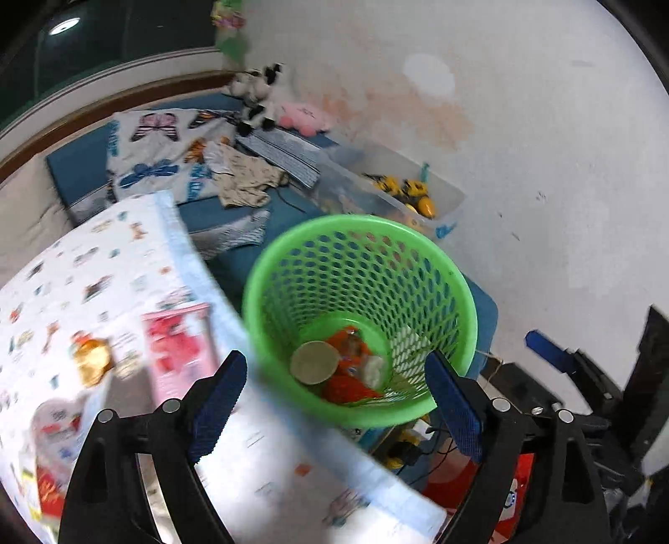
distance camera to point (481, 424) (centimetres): 6
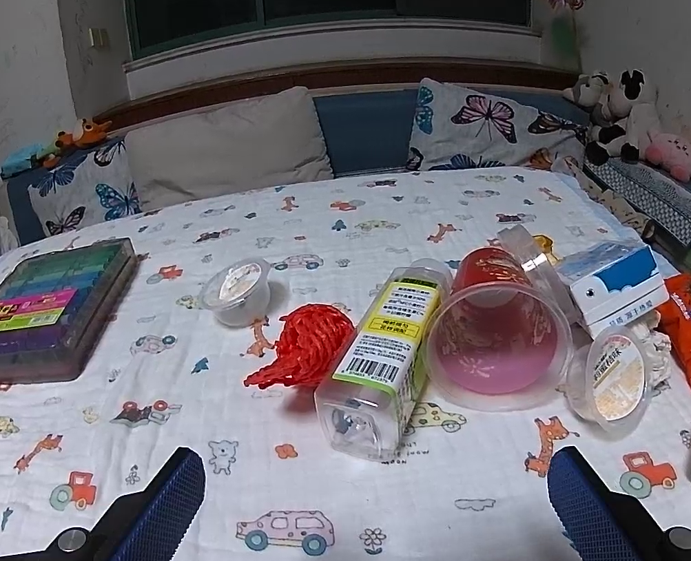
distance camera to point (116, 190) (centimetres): 118
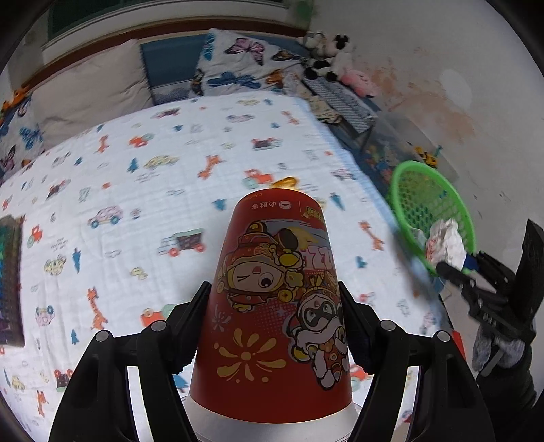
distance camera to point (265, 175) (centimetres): 29
